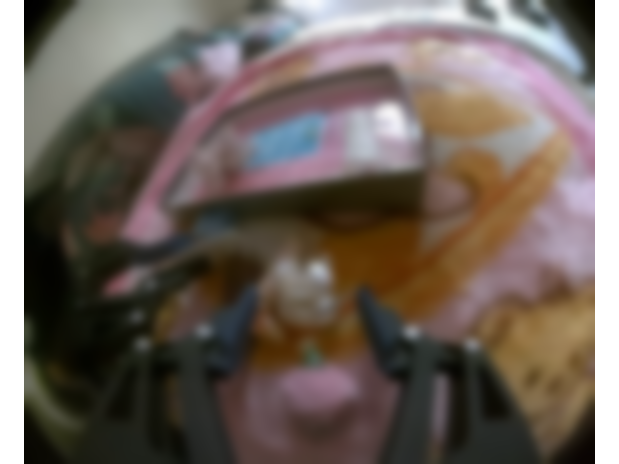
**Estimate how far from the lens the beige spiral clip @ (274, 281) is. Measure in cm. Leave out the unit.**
12.6

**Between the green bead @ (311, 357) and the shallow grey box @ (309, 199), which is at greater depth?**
shallow grey box

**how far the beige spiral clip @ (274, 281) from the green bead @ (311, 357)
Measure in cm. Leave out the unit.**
4.8

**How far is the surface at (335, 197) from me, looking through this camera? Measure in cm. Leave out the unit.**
15.3

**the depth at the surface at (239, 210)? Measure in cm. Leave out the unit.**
19.0

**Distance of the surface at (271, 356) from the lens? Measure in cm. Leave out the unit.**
12.7

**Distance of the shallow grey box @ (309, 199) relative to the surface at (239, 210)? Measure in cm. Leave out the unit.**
7.0

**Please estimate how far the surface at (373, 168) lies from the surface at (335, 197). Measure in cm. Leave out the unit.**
3.4

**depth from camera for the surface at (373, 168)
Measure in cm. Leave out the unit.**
13.5

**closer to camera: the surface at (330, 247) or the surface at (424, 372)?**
surface at (424, 372)

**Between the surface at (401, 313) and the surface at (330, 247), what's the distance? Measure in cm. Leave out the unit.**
6.9

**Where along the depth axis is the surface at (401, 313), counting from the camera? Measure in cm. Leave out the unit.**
11.5

